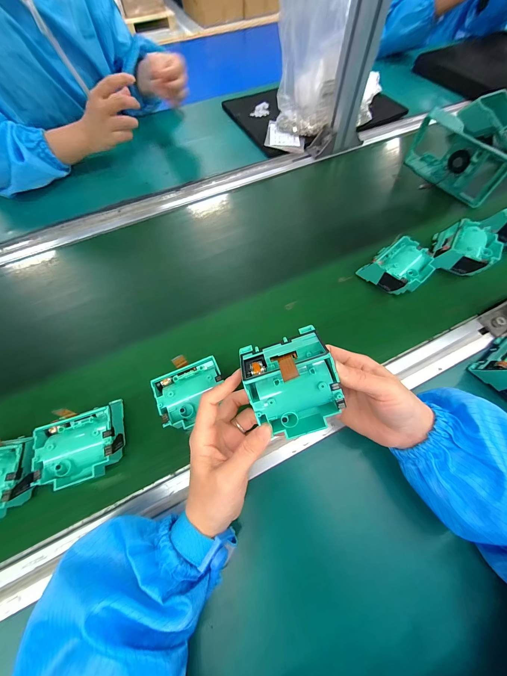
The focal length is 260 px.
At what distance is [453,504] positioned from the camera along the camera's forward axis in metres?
0.209

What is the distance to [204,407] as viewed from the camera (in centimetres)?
21.6

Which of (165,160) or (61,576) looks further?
(165,160)

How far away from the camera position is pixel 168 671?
0.552 ft

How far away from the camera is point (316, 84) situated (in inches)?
19.90

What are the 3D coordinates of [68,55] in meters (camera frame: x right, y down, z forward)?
(-0.345, -0.528, 0.482)

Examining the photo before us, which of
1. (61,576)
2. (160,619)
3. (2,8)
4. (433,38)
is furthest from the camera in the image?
(433,38)

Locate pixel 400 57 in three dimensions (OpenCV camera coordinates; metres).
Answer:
(0.424, -0.812, 0.747)

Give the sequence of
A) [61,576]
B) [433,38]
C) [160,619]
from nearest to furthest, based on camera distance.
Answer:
[160,619], [61,576], [433,38]

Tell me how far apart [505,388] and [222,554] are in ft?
1.120

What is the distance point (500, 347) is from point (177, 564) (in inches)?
16.36

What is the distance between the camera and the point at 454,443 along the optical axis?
21.7 cm

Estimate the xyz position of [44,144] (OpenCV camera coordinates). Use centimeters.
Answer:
(-36.7, -34.0, 45.4)

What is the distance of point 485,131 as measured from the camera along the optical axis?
1.784 feet

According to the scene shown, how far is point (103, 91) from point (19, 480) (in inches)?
22.25

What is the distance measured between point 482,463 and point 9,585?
0.427m

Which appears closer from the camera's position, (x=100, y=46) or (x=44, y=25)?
(x=44, y=25)

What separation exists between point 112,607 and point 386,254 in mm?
451

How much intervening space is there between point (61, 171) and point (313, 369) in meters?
0.597

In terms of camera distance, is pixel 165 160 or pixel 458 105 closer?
pixel 165 160

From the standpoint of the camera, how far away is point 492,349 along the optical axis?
32.6 cm

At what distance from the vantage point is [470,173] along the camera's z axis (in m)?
0.441

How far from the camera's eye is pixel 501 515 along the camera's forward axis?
0.193m
